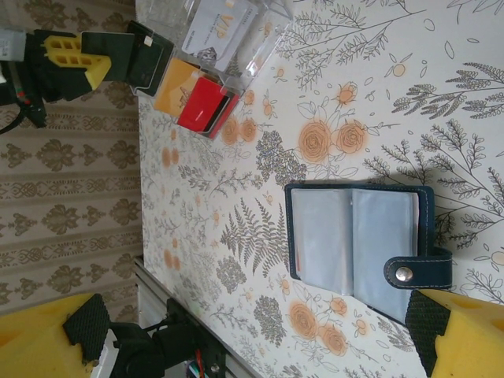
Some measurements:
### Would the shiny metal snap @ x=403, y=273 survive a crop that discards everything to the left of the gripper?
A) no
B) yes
B

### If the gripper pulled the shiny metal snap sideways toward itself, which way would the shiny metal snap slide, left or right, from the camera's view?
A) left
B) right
A

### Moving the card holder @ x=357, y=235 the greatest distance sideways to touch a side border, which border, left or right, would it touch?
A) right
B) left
B

